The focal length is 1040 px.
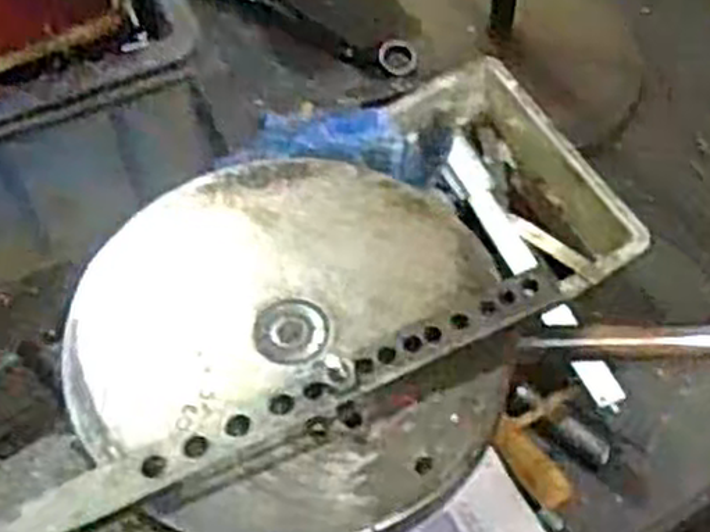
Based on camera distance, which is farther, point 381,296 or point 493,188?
point 493,188

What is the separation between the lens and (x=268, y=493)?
1.396 ft

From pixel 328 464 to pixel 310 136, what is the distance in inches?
9.95

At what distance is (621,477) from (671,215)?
121.6 cm

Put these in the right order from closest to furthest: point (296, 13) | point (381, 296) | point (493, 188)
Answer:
point (381, 296) → point (493, 188) → point (296, 13)

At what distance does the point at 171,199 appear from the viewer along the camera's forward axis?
1.658ft

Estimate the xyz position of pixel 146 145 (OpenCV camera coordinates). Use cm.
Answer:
(-11.9, -6.9, 61.6)

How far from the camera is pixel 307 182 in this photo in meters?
0.507

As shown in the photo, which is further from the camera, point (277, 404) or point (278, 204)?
point (278, 204)

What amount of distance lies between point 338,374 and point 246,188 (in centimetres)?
12.4

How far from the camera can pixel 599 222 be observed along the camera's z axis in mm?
625

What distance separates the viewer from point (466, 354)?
1.444 ft

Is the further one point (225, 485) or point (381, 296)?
point (381, 296)

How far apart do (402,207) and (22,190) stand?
24.6 cm

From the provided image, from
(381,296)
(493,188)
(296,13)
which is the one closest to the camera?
(381,296)

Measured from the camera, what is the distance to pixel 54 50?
551 millimetres

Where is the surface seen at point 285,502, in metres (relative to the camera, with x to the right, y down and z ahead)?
(-0.028, 0.096, 0.423)

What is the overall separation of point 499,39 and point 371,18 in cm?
98.0

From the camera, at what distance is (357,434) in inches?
17.04

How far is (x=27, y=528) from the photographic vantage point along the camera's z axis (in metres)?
0.408

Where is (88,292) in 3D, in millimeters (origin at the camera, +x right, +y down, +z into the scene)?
(-119, 12, 483)

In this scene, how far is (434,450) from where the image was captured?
429 mm

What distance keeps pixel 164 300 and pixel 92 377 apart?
0.155ft
